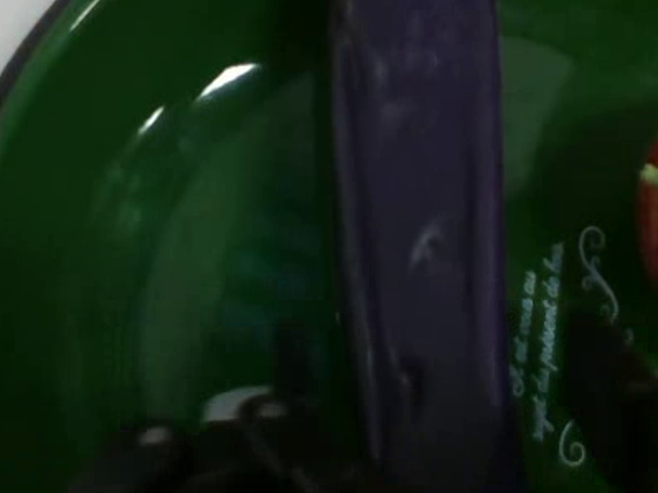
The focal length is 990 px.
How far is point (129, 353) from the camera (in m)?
0.219
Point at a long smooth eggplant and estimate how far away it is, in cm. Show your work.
Position in the image: (418, 182)
Opposite edges: (339, 206), (502, 199)
Span in pixels = √((502 - 339)² + (206 - 199)²) = 163 px
Physical span ≈ 3.0 cm
Depth = focal length × physical span / span in pixels = 990 × 3.0 / 163 = 18.2 cm
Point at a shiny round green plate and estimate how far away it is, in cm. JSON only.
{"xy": [81, 266], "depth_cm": 21.7}
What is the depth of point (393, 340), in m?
0.179
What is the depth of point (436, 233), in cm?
18.2
